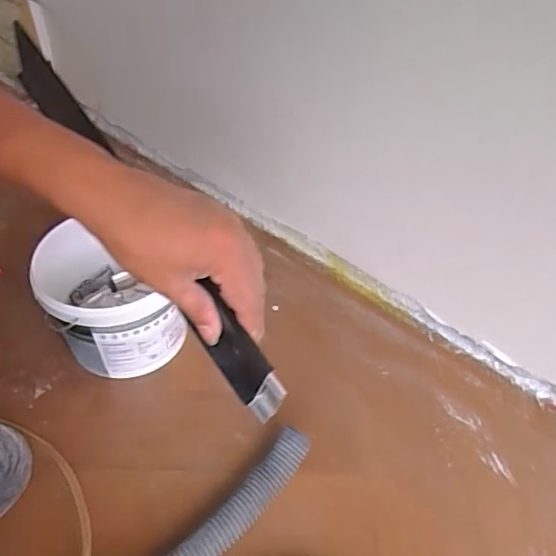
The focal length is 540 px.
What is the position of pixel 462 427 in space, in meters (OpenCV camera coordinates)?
(0.237, 0.192, 0.691)

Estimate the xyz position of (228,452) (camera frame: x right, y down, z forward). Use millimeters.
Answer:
(-61, 214, 659)

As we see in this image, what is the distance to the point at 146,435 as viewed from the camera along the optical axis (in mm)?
665

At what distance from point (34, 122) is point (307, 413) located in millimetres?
483

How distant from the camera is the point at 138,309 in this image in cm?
62.9

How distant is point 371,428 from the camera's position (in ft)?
2.245

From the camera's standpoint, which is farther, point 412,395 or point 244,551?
point 412,395

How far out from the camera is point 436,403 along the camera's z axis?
712 millimetres

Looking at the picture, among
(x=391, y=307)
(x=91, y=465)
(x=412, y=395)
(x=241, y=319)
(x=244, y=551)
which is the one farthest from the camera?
(x=391, y=307)

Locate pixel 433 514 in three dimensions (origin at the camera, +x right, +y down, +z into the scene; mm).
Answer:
(178, 272, 617)

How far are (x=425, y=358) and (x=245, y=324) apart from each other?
0.463 meters

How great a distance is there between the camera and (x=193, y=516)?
61.8 cm

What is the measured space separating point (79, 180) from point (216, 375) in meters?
0.444

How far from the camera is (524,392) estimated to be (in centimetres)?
73.8

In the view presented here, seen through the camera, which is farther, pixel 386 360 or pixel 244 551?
pixel 386 360

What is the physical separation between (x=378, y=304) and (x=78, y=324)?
1.440 feet

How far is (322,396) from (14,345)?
436 mm

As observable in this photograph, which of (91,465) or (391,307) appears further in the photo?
(391,307)

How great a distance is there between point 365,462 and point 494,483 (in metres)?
0.154

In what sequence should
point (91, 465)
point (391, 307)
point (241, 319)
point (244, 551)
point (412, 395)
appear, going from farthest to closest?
point (391, 307)
point (412, 395)
point (91, 465)
point (244, 551)
point (241, 319)

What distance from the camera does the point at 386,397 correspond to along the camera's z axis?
71.5cm

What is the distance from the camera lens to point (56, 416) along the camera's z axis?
2.229 feet

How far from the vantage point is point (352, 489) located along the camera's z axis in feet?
2.080
